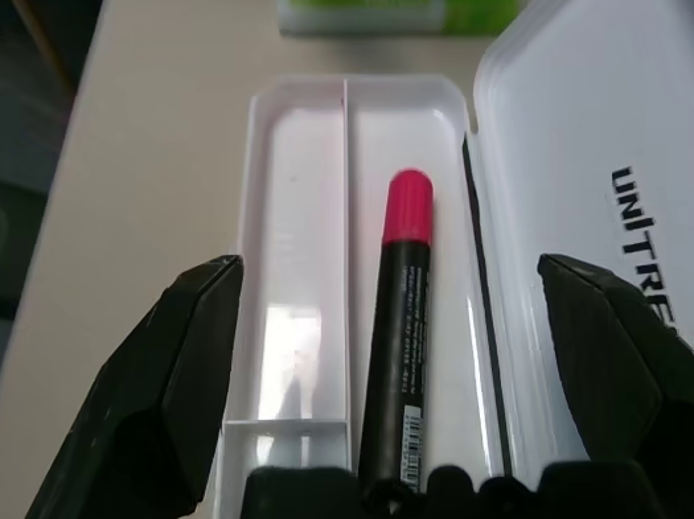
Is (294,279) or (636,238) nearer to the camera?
(636,238)

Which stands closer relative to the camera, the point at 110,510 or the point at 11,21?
the point at 110,510

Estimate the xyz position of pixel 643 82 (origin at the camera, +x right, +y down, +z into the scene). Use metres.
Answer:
(0.080, -0.048, 0.137)

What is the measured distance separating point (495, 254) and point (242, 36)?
15.1 centimetres

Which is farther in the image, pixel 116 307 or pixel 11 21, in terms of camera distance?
pixel 11 21

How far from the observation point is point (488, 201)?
0.602 feet

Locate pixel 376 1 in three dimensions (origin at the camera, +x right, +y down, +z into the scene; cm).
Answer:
(1.3, -11.3, 22.5)

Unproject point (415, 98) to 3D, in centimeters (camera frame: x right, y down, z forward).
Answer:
(2.8, -6.6, 20.9)

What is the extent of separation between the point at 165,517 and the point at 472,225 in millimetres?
134

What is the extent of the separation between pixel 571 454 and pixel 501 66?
135 millimetres

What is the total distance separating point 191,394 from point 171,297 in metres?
0.019

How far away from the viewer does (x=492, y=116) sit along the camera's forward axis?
7.59 inches

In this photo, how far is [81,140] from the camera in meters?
0.212

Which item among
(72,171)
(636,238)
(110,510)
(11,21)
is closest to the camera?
(110,510)

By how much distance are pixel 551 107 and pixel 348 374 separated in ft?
0.355

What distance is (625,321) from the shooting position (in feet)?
0.289

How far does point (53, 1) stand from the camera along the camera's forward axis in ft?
3.727

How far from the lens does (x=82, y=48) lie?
1086 mm

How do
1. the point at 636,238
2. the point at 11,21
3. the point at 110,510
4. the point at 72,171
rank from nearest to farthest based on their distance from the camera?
1. the point at 110,510
2. the point at 636,238
3. the point at 72,171
4. the point at 11,21

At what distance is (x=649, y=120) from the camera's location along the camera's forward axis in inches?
5.28

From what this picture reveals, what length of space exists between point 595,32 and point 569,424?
117 mm

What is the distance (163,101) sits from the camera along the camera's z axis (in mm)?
219

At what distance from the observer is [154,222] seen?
194 millimetres
